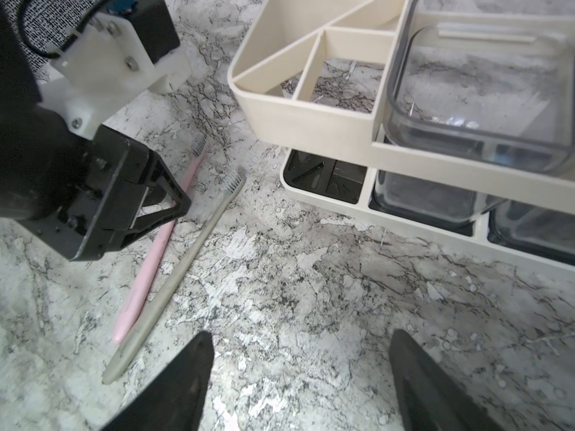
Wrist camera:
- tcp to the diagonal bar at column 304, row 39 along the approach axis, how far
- 7.1 cm
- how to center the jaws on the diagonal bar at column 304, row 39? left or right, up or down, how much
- 0.0 cm to the right, then 10.4 cm up
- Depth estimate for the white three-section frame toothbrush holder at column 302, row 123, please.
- 10.9 cm
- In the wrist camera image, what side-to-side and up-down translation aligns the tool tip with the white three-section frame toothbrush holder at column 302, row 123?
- 0.1 cm to the left, then 7.2 cm up
